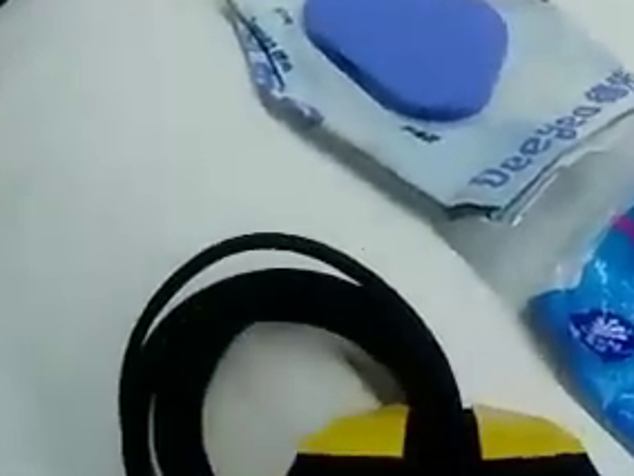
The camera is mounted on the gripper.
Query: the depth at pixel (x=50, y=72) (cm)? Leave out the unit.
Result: 27.3
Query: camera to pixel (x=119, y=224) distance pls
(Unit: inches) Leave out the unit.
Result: 7.5
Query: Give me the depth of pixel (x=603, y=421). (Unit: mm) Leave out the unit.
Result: 114
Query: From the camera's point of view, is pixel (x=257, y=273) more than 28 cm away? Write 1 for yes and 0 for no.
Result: 0
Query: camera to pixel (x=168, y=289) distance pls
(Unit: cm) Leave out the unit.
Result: 15.1
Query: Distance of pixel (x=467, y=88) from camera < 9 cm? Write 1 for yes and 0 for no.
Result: 0
